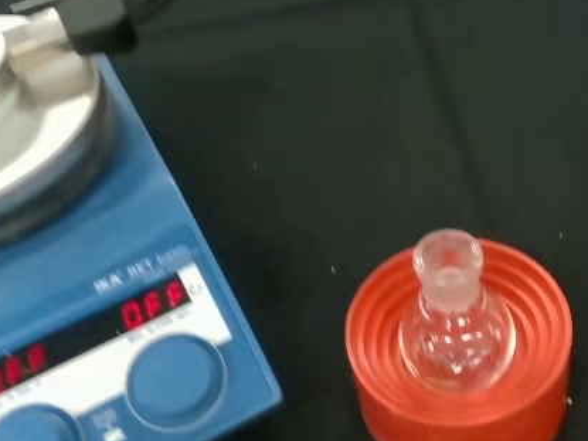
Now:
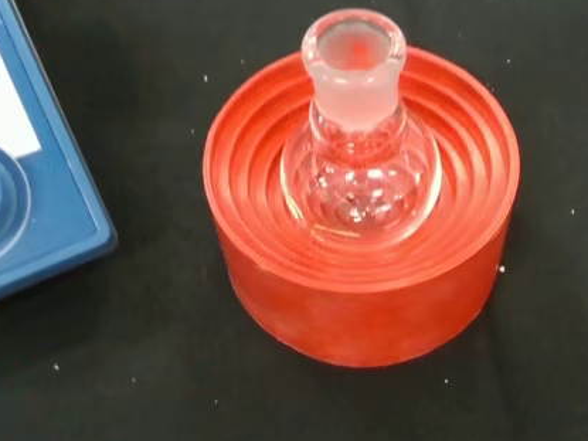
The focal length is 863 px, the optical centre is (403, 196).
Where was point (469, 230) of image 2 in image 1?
[539, 375]
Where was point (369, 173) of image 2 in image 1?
[463, 338]
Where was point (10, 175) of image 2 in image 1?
[212, 358]
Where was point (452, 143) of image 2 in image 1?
[521, 309]
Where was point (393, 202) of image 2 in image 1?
[482, 356]
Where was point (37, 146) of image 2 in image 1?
[229, 336]
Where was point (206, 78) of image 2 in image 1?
[333, 270]
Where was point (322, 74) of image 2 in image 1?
[427, 278]
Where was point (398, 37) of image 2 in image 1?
[477, 246]
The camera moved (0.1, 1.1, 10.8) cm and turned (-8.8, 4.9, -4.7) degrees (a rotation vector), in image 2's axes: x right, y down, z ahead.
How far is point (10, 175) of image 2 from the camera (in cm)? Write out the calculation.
Match in image 1: (212, 358)
Lens distortion: small
With the camera's turn undone = (212, 358) rotated by (8.8, -4.9, 4.7) degrees = (129, 207)
Parallax in x = 129 - 10 = 119 px
Pixels from centre = 129 - 403 = -274 px
Depth = (focal length × move right - pixels from centre × move ahead) / parallax = (863 × 0.1 - (-274) × 10.8) / 119 = (86.3 - (-2959.2)) / 119 = 3045.5 / 119 = 25.6 cm
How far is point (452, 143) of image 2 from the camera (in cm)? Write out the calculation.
Match in image 1: (521, 309)
Lens distortion: small
With the camera's turn undone = (521, 309) rotated by (8.8, -4.9, 4.7) degrees = (442, 182)
Parallax in y = 182 - 143 = 39 px
Pixels from centre = 182 - 196 = -14 px
Depth = (focal length × move down - pixels from centre × move ahead) / parallax = (863 × 1.1 - (-14) × 10.8) / 39 = (949.3 - (-151.2)) / 39 = 1100.5 / 39 = 28.2 cm
